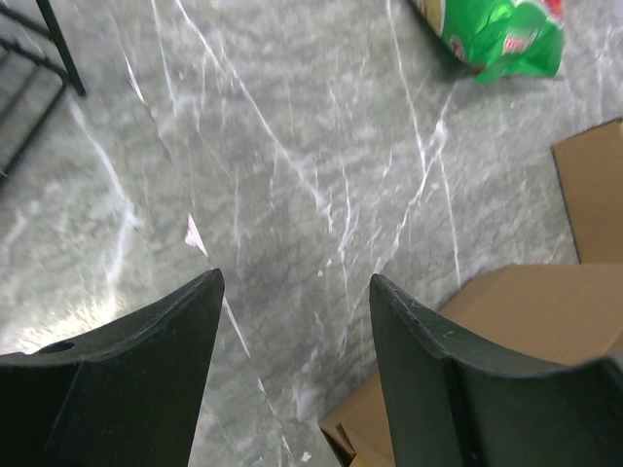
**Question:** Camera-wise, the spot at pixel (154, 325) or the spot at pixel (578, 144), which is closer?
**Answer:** the spot at pixel (154, 325)

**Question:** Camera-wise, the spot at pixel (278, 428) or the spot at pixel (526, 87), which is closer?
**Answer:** the spot at pixel (278, 428)

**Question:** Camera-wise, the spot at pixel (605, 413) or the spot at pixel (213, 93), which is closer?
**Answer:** the spot at pixel (605, 413)

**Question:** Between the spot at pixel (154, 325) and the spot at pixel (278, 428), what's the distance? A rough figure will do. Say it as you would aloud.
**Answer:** nineteen centimetres

